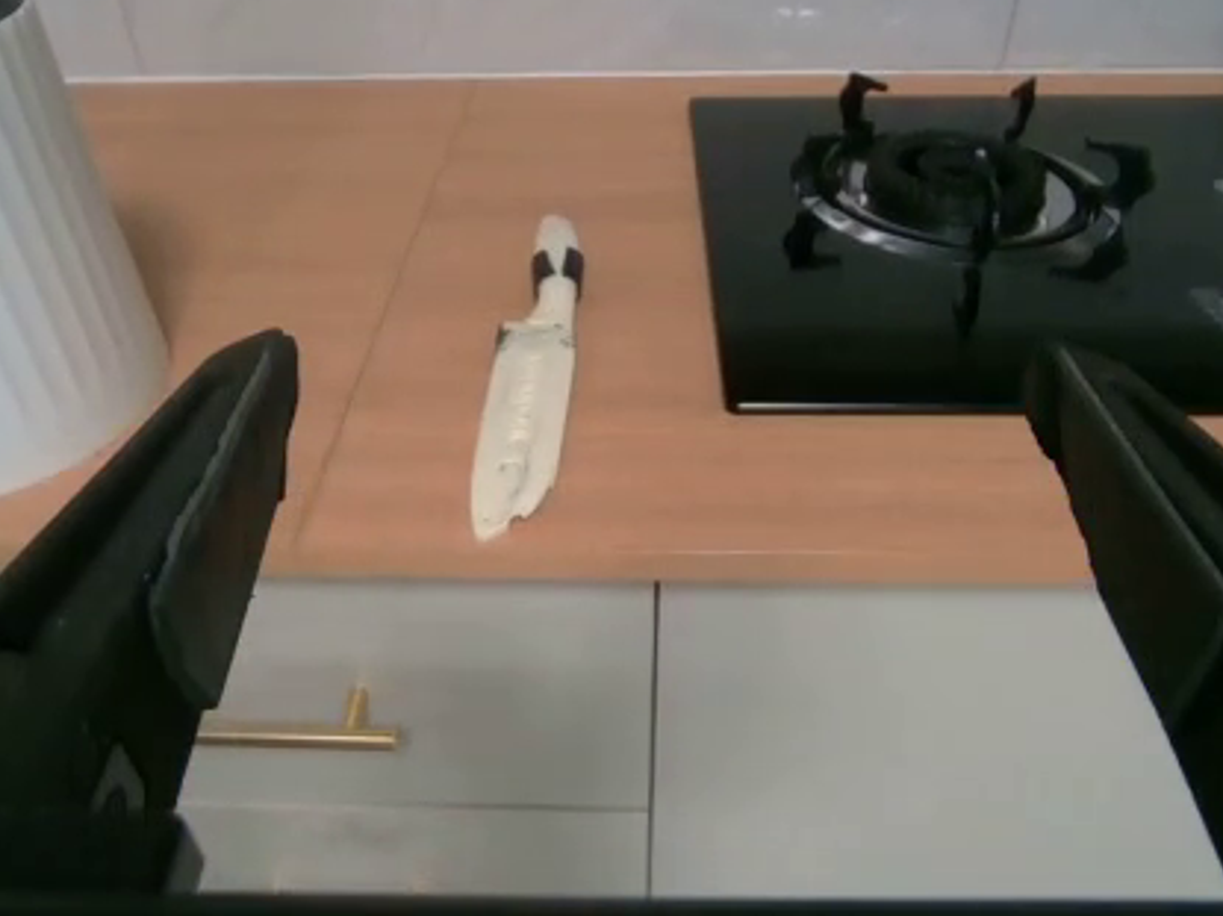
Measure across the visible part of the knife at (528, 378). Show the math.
Actual size ≈ 4.0 cm
Opposite edges: (494, 372), (569, 386)
Size in the image = √((569 − 494)² + (386 − 372)²) = 76 px
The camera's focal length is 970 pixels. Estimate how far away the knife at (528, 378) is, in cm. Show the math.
Depth = focal length × actual size ÷ size in the image = 970 × 4.0 ÷ 76 = 51.1 cm
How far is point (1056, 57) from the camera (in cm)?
86.3
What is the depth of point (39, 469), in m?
0.453
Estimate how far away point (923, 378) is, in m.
0.507
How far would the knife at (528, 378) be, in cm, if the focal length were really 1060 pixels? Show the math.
Depth = focal length × actual size ÷ size in the image = 1060 × 4.0 ÷ 76 = 55.8 cm
